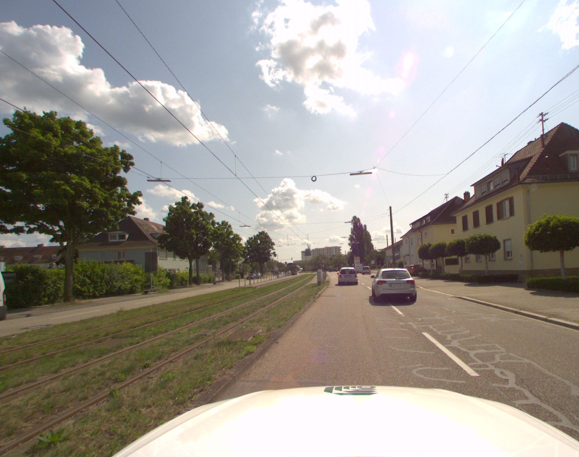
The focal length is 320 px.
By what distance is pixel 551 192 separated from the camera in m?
19.2

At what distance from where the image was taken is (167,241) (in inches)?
1853

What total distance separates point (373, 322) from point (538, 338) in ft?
12.8

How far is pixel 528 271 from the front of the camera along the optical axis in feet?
61.8

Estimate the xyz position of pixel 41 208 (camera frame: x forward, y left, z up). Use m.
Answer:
(23.94, 15.59, 1.02)

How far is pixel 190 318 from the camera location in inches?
459

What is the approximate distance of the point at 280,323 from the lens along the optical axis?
848 cm

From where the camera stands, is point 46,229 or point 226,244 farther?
point 226,244

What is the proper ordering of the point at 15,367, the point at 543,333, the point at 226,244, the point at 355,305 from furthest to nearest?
1. the point at 226,244
2. the point at 355,305
3. the point at 15,367
4. the point at 543,333

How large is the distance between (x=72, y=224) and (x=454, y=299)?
23175mm

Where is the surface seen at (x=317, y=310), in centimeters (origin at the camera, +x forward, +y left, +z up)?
(1106, -105, -290)

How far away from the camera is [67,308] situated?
2126 centimetres

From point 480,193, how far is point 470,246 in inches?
387

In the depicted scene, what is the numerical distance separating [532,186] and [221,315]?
20942mm

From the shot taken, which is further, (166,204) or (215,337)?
(166,204)

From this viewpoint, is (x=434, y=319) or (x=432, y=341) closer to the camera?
(x=432, y=341)

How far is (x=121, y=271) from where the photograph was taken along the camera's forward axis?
32717 mm

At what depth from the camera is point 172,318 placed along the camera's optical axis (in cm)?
1216

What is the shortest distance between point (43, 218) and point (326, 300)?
1855 centimetres

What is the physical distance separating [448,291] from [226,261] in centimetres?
6468

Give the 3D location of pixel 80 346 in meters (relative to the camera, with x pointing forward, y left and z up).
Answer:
(8.10, 4.77, -2.78)

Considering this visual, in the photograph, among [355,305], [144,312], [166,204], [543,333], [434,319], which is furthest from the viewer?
[166,204]

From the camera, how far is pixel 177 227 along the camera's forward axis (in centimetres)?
4603
